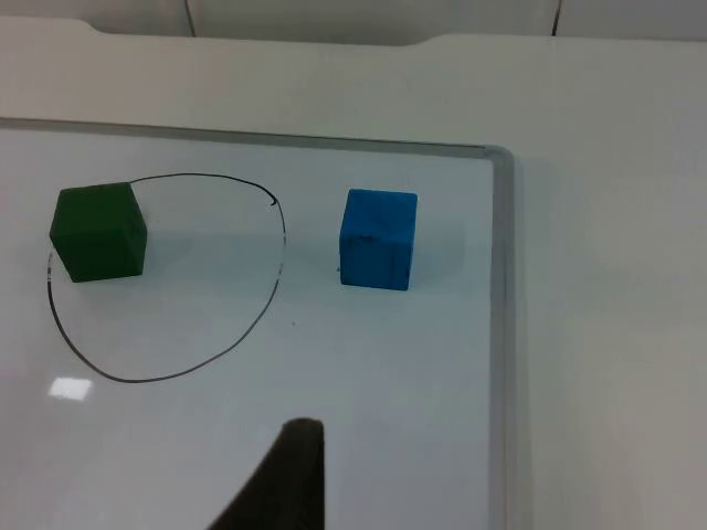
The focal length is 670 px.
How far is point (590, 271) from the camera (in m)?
0.489
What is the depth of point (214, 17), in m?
0.754
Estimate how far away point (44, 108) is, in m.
0.647
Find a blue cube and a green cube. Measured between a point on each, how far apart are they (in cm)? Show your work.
Blue cube: pixel (378, 239), depth ≈ 44.1 cm
Green cube: pixel (99, 232), depth ≈ 45.6 cm
Difference in the image plane ≈ 18.7 cm
Depth difference = 45.6 − 44.1 = 1.5 cm
Distance = √(difference in the image plane² + depth difference²) = √(18.7² + 1.5²) = 18.8 cm
